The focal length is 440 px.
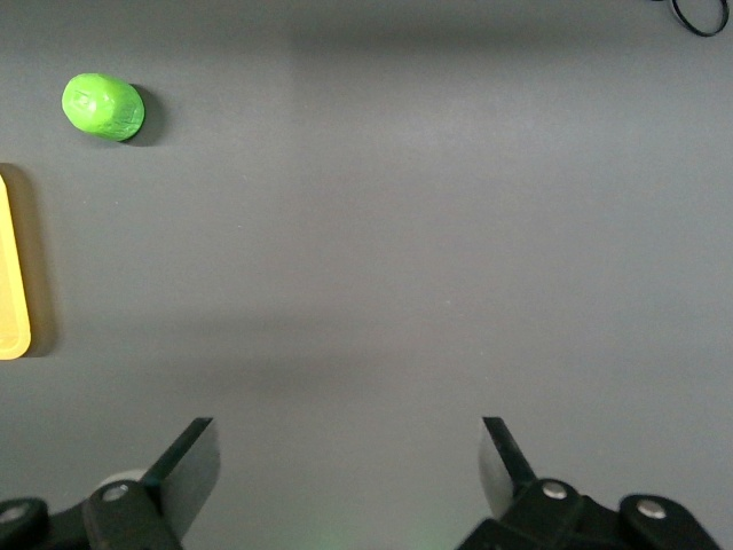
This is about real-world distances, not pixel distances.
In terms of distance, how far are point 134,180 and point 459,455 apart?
58.2 centimetres

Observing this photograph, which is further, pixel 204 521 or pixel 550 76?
pixel 204 521

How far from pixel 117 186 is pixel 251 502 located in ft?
1.592

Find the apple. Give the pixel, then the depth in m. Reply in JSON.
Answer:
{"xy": [103, 105], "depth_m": 0.494}

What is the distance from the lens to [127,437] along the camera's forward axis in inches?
25.09

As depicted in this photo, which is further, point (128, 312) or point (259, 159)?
point (128, 312)

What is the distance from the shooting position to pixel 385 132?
1.816 feet

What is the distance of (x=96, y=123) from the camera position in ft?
1.628

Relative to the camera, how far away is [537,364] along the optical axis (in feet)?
1.994

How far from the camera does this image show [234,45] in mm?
537

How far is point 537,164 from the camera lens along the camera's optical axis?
558mm

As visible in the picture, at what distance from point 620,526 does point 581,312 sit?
547 millimetres

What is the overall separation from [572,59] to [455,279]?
304 millimetres

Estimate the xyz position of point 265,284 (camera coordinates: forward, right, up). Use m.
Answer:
(0.592, -0.139, -0.011)

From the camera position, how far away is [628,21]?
52.6 centimetres

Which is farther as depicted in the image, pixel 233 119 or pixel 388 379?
pixel 388 379

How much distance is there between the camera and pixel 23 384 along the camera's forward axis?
62.4cm

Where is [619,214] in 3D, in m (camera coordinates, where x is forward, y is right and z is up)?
(0.569, 0.322, 0.080)
